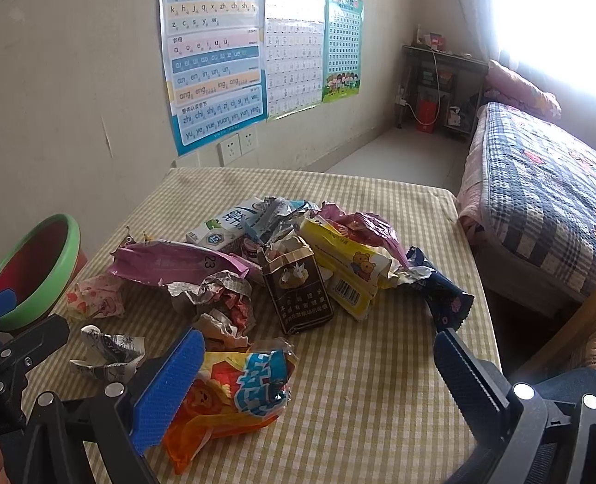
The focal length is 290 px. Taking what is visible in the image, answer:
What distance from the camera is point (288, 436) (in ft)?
0.604

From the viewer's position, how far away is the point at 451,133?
6.651ft

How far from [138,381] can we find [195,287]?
172mm

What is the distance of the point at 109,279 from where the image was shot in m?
0.283

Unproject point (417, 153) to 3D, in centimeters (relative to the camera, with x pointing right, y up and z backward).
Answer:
(79.9, 60.9, -173.6)

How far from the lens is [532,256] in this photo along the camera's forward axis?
322 mm

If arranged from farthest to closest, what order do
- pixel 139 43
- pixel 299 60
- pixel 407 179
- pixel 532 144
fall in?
pixel 407 179
pixel 299 60
pixel 532 144
pixel 139 43

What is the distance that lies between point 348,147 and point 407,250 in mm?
1398

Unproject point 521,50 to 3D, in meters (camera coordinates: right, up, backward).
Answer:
(1.817, 1.654, -1.387)

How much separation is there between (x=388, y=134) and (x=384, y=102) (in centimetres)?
26.9

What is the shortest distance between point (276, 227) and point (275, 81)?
2.853ft

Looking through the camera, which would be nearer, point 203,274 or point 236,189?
point 203,274

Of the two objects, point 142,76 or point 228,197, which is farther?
point 142,76

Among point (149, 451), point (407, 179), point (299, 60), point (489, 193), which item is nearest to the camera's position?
point (149, 451)

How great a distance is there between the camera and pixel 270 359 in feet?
0.578

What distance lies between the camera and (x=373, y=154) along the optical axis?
1.688 metres

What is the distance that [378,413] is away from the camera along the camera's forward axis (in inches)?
7.65

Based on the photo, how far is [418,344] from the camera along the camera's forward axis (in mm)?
240

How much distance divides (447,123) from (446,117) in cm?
5.7

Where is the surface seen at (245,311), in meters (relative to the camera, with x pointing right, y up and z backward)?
(-0.045, -0.058, -0.232)

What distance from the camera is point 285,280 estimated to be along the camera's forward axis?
0.802 feet

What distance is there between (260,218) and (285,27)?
93.9cm

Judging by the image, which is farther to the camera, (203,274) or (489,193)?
(489,193)
